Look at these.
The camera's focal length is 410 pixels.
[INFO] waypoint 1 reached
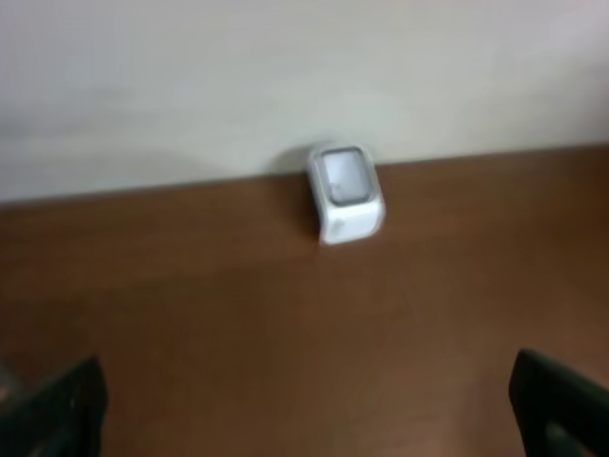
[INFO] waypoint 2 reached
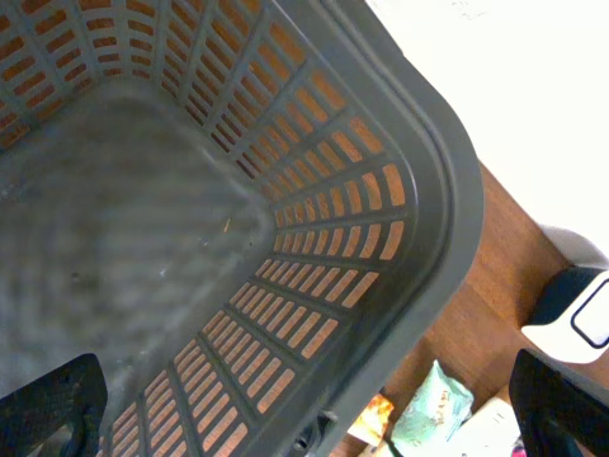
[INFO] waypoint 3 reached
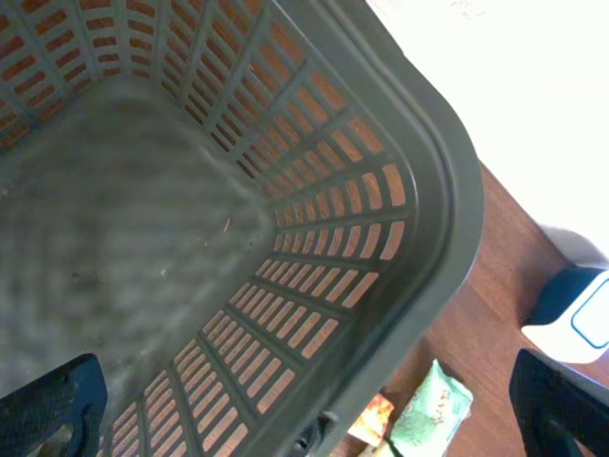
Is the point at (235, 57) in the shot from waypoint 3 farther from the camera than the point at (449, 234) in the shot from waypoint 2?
yes
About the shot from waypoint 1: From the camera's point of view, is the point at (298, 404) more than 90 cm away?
no
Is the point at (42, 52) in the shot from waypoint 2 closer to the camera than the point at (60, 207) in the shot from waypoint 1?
yes
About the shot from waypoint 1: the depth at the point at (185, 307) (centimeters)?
53.1 cm
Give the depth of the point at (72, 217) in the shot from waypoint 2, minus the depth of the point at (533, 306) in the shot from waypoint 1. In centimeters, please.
-22.9 cm
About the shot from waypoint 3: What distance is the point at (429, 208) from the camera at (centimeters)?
22.3 cm
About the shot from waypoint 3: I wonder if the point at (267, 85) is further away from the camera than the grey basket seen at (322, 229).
no
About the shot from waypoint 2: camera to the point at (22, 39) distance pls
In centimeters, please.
27.4 cm
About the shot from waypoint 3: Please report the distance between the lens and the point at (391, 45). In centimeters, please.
20.8 cm
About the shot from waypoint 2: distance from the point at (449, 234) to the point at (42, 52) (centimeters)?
30.6 cm
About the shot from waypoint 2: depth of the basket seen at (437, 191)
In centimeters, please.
21.8 cm
